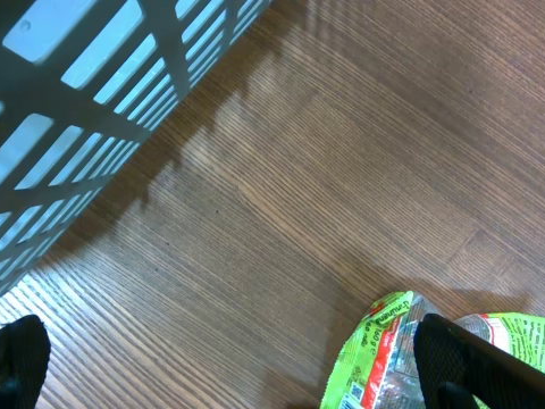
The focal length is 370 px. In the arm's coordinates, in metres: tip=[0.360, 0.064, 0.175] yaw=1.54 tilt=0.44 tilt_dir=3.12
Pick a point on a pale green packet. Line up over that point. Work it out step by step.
Pale green packet: at (372, 380)
Where the gripper would land: (233, 244)
Gap right in the picture ≈ 0.099 m
Gap up in the picture ≈ -0.091 m
Picture right, in the arm's axes = (cos(yaw), sin(yaw)) = (cos(1.54), sin(1.54)) = (0.031, 1.000)
Picture up, in the arm's axes = (-sin(yaw), cos(yaw)) = (-1.000, 0.031)
Move = gap right × picture right + gap up × picture up = 0.099 × (0.031, 1.000) + (-0.091) × (-1.000, 0.031) = (0.094, 0.096) m
New position = tip + move = (0.360, 0.064) + (0.094, 0.096) = (0.454, 0.160) m
Length of the move = √(0.094² + 0.096²) = 0.134 m
Lined up already (within 0.02 m)? 0.134 ≥ 0.02, so no
